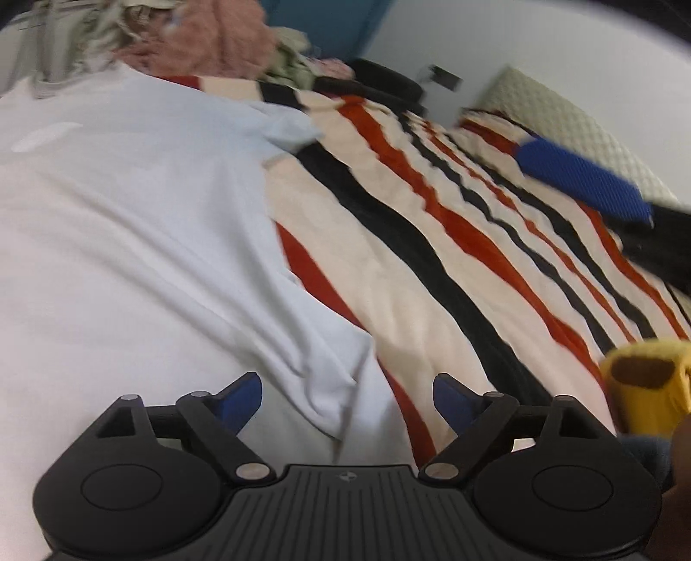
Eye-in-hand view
- Which is closest to the camera between point (359,214) and point (383,337)?
A. point (383,337)
B. point (359,214)
- A
- distance camera point (122,474)
A. 13 mm
B. 49 mm
C. 25 mm
- B
- What's the depth to point (490,275)?
A. 256 mm
B. 1199 mm
C. 429 mm
D. 717 mm
- C
- From where the camera is, is point (290,444) the more distant one compared to point (246,177)?
A. No
B. Yes
- A
- Now find how far point (246,177) is from point (490,275).
A. 346 mm
B. 751 mm
- A
